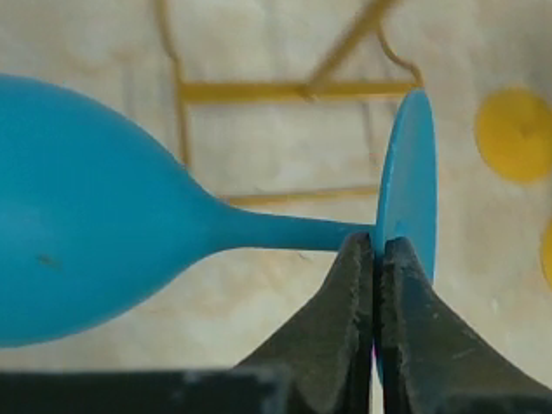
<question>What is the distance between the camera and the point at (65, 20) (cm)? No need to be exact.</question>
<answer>42cm.</answer>
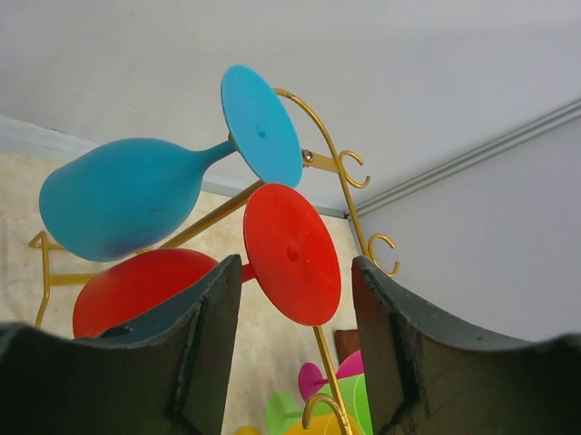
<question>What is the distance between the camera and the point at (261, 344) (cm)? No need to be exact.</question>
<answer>59cm.</answer>
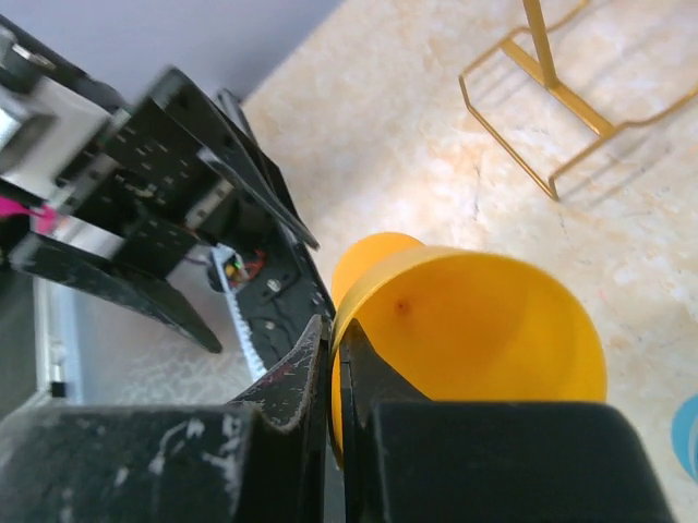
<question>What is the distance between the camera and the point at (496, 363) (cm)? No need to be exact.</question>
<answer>16cm.</answer>
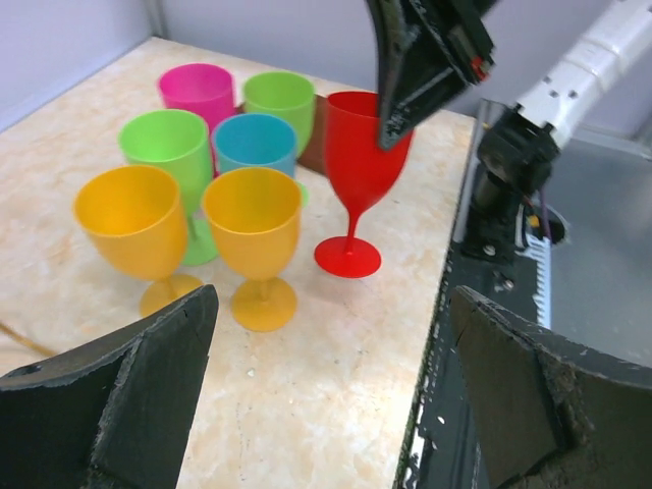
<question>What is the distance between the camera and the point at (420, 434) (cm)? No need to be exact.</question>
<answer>38cm.</answer>
